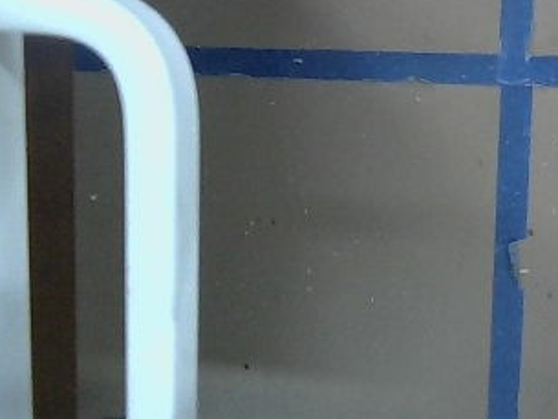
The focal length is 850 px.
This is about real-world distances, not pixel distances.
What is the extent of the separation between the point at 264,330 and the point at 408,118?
87mm

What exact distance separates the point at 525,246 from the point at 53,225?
0.148 metres

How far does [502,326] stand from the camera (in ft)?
0.900

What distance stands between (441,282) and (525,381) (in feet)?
0.138

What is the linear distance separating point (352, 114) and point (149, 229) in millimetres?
147

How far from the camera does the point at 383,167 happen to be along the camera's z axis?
0.271m

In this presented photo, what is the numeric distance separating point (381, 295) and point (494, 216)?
46mm

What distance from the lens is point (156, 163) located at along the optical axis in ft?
0.427

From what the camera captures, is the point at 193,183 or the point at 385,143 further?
the point at 385,143

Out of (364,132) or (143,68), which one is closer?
(143,68)

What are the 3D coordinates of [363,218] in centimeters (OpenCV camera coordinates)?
(2.7, 0.3, 27.6)

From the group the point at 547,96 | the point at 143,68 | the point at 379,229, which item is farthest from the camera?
the point at 379,229

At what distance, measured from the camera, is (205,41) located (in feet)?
0.898

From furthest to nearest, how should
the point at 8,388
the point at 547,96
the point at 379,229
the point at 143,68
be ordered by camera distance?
the point at 379,229 > the point at 547,96 > the point at 8,388 > the point at 143,68

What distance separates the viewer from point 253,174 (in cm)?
28.1

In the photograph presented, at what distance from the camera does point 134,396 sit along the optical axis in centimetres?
13.6

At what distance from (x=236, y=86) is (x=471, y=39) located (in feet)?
0.252

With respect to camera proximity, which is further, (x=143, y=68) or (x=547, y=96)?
(x=547, y=96)

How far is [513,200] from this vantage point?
0.264 m

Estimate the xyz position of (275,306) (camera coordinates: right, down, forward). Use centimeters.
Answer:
(-0.1, 3.2, 29.0)

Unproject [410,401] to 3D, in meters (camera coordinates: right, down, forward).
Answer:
(0.044, 0.063, 0.287)

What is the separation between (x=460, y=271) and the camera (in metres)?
0.273

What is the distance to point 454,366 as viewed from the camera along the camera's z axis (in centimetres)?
28.1
